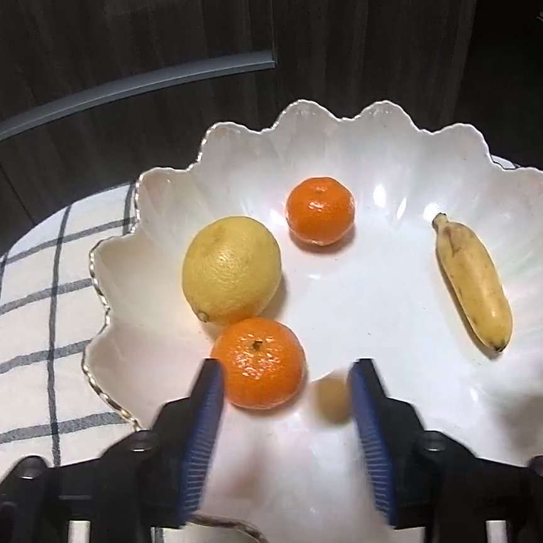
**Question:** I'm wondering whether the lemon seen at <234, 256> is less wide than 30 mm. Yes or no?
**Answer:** No

